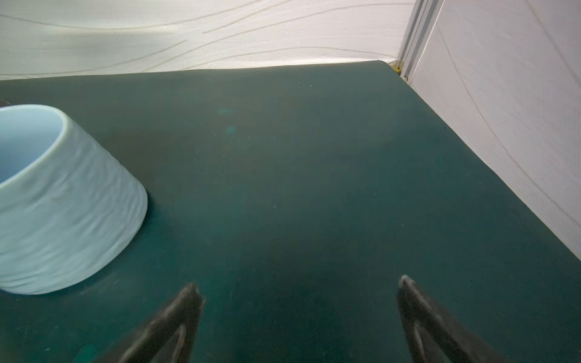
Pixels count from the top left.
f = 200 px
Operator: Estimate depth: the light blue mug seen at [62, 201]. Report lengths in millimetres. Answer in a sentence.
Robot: The light blue mug seen at [62, 201] sits 128 mm from the camera.
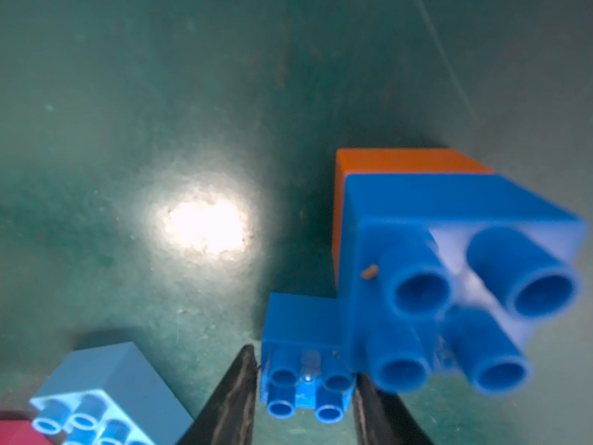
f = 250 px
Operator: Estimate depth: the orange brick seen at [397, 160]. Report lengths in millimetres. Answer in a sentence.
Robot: The orange brick seen at [397, 160] sits 60 mm from the camera.
